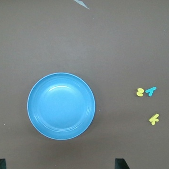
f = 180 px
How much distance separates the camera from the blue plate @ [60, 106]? The blue plate @ [60, 106] sits about 55.2 centimeters away.
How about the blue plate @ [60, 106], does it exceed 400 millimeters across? no
